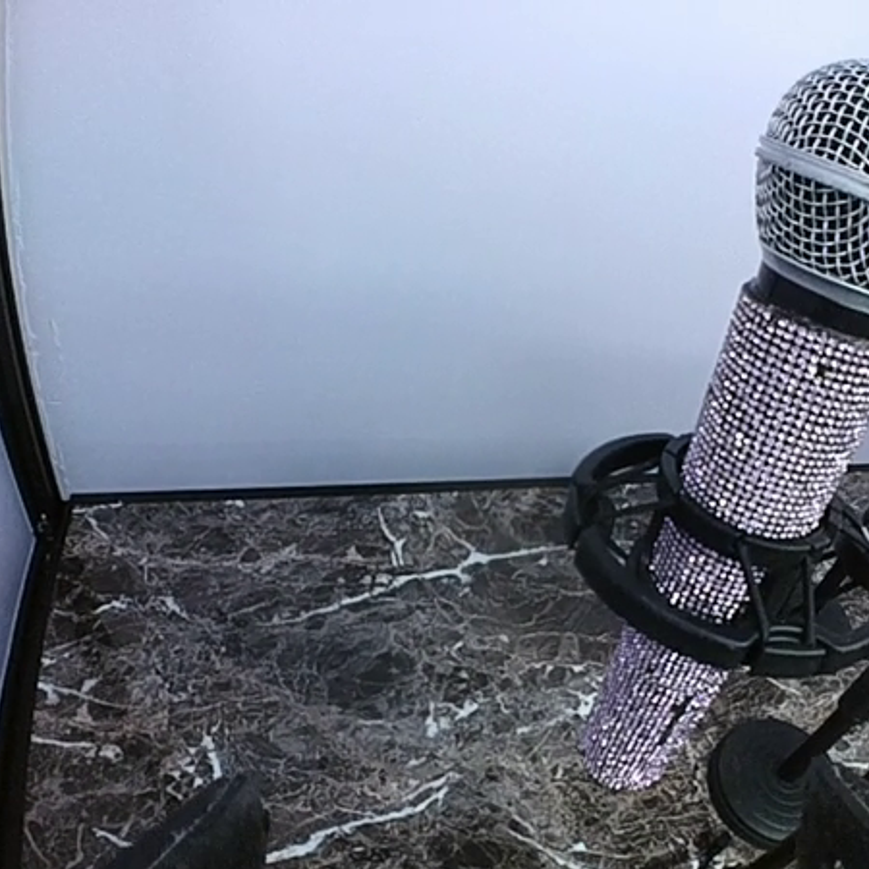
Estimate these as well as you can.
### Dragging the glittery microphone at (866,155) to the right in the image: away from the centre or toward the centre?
away from the centre

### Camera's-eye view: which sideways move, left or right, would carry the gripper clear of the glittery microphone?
left

